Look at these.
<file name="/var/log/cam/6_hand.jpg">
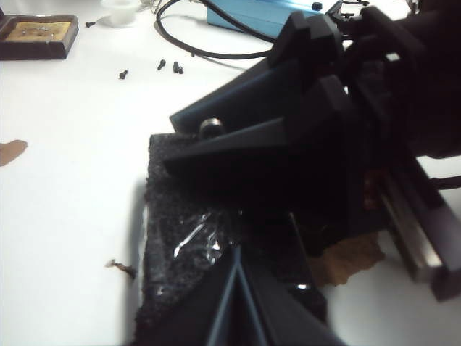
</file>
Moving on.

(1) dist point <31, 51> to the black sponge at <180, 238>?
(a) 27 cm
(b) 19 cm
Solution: (a)
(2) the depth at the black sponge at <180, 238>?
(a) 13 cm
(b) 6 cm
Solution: (a)
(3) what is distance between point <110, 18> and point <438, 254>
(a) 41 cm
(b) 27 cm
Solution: (a)
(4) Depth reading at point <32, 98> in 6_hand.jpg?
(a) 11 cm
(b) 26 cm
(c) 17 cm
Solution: (b)
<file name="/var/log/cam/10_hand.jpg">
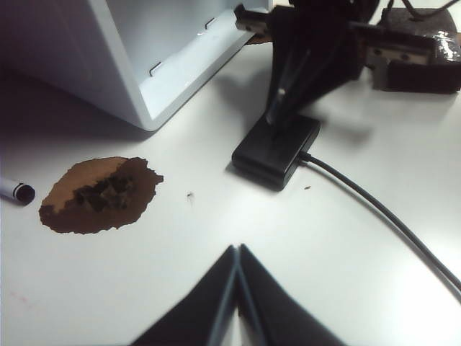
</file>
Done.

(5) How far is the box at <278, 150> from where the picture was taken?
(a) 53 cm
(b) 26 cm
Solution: (b)
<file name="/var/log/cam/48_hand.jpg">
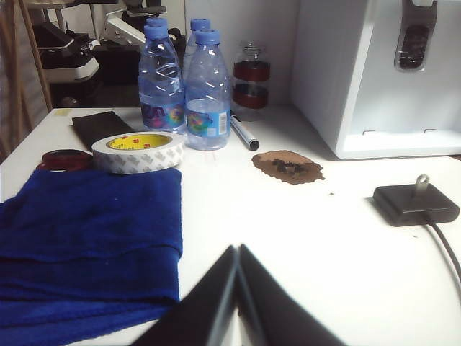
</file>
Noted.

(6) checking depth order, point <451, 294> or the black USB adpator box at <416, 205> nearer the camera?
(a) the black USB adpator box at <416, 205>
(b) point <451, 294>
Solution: (b)
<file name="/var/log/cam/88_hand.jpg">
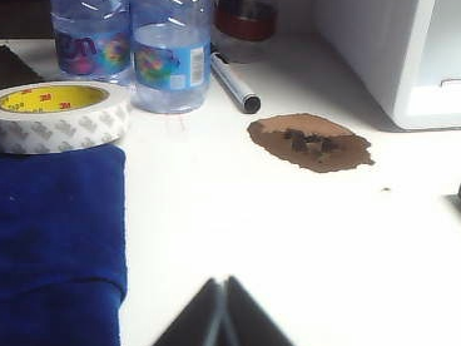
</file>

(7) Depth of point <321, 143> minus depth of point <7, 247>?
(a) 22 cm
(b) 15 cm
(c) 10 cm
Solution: (b)
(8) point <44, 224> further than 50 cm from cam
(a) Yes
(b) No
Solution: (b)
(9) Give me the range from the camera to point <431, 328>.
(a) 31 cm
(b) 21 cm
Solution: (a)
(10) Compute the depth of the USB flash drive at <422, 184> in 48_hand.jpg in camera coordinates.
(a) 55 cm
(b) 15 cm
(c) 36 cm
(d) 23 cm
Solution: (c)
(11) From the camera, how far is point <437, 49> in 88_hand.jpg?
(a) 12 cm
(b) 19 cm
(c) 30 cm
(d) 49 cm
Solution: (d)
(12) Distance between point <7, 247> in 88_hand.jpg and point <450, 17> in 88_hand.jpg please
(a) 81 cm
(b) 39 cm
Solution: (b)
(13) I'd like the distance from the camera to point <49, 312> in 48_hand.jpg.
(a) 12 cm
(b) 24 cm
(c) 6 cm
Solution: (b)
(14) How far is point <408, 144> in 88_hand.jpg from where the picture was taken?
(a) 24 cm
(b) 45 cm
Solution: (b)
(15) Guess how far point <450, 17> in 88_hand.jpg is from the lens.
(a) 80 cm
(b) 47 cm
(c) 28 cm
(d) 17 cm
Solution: (b)
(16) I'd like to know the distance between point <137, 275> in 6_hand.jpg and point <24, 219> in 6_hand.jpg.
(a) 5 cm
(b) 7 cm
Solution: (b)
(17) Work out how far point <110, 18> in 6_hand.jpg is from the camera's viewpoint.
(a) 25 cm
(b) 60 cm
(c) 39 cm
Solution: (c)
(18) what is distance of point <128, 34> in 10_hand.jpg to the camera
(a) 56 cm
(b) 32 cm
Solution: (b)
